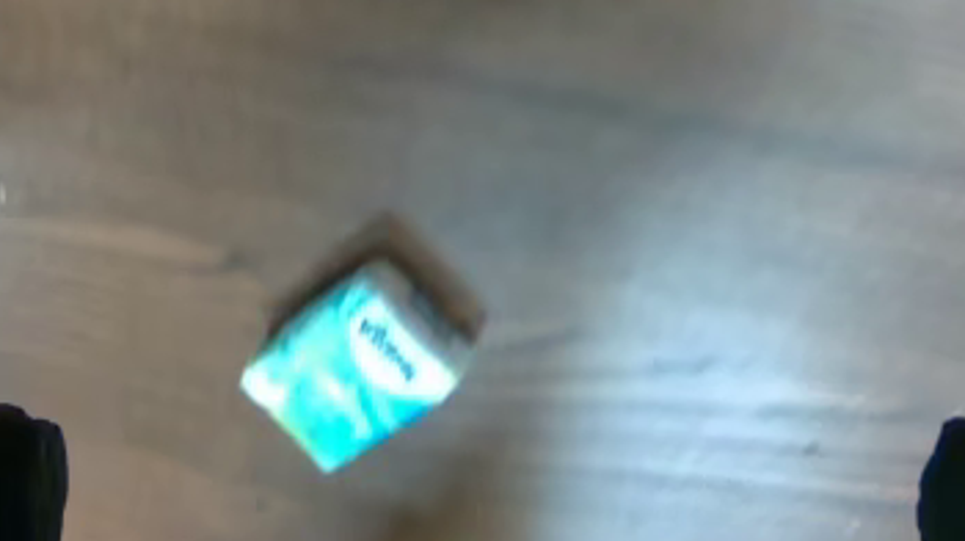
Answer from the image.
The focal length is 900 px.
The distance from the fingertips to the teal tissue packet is 23.6 cm.
